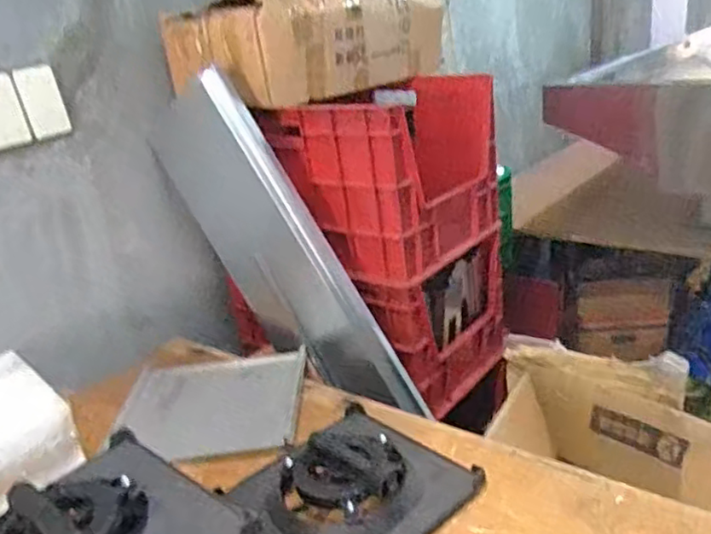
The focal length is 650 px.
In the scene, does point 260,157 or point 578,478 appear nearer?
point 578,478

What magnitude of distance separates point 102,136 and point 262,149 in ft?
1.195

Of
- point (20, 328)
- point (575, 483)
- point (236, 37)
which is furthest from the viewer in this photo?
point (20, 328)

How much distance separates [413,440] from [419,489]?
11.1cm

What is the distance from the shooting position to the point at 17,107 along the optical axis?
3.913 feet

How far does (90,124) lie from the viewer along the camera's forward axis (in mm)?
1322

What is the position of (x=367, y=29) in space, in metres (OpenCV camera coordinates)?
(0.027, -0.470, 1.300)

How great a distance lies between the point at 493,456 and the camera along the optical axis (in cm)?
98.7

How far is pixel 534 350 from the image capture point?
1.512 meters

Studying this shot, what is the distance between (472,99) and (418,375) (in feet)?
1.931

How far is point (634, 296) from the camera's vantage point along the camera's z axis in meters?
2.046

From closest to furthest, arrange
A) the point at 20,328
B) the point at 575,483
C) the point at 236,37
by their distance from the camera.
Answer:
the point at 575,483, the point at 236,37, the point at 20,328

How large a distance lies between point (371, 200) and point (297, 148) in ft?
0.560

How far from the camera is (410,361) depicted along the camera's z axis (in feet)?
4.106

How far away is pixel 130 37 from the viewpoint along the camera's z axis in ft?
4.455

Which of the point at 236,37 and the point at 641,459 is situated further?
the point at 641,459

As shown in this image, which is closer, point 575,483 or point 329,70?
point 575,483

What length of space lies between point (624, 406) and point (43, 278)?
4.088ft

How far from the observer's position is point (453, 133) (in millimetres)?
1389

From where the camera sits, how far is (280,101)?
1212mm

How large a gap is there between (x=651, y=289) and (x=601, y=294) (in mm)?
159

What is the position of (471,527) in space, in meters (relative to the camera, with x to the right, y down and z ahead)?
(0.160, 0.360, 0.870)

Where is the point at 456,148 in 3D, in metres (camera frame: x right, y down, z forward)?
(0.219, -0.255, 1.381)
